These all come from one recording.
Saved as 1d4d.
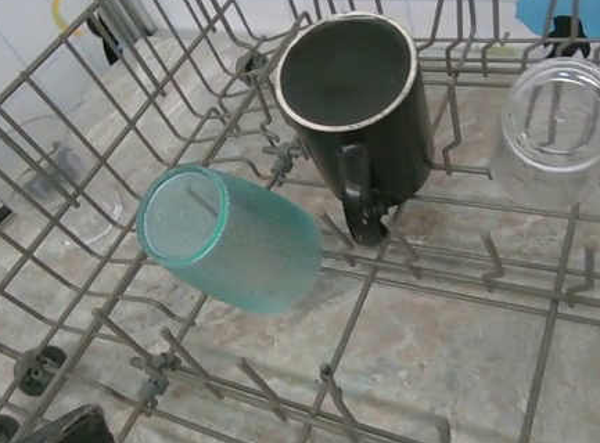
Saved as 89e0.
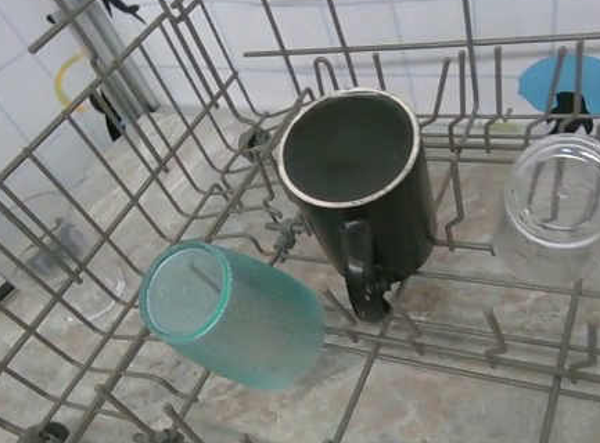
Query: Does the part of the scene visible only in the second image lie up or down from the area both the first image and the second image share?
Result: Up.
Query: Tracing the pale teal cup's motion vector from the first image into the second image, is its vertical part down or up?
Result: Down.
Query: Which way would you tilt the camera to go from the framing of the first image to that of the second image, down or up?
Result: Up.
